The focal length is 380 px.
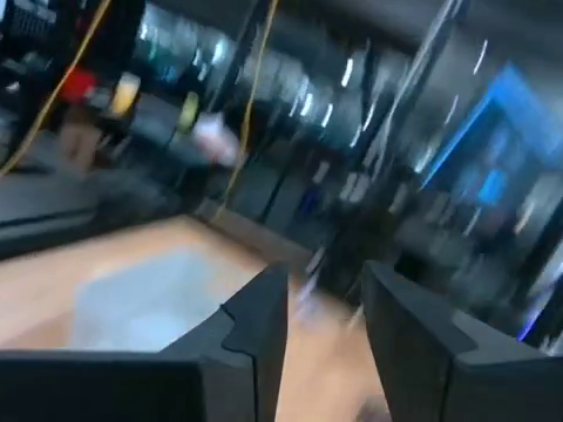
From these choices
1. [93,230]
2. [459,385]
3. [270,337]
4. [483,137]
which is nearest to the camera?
[459,385]

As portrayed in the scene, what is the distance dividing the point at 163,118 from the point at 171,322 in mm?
2252

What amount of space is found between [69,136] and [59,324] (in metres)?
4.09

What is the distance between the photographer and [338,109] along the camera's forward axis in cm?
255.3

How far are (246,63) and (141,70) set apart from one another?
0.71 meters

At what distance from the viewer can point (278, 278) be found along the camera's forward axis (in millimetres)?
91

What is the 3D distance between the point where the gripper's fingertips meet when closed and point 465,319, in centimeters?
4.6

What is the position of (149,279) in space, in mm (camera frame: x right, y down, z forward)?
(-155, 81, 447)

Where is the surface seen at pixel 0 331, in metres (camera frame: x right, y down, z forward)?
(-0.262, 0.112, 0.352)

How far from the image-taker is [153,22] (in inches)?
98.81

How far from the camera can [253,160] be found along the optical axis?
8.871ft

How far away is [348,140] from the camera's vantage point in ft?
8.44

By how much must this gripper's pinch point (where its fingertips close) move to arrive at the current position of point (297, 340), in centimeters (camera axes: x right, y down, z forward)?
(1.2, 16.5, 43.3)

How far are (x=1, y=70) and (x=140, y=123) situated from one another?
89.3 cm

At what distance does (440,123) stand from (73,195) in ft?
9.25

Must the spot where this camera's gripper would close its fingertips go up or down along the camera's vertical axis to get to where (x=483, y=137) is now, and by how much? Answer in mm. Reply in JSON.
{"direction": "up", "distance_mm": 392}

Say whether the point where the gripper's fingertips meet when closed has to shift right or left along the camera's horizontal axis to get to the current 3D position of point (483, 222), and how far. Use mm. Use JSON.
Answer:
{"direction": "right", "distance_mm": 1039}

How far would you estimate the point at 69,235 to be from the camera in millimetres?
553

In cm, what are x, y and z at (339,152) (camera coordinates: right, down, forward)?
(39.7, -39.6, 259.3)

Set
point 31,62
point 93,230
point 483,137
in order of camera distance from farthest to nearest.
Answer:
point 31,62
point 483,137
point 93,230

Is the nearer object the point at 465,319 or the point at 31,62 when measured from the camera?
the point at 465,319

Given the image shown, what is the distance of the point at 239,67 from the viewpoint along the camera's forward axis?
2.54 metres

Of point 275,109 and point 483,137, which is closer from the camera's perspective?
point 483,137

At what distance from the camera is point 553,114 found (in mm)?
1810

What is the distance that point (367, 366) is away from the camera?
0.56 m

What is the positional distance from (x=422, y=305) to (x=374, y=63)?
265.0 centimetres
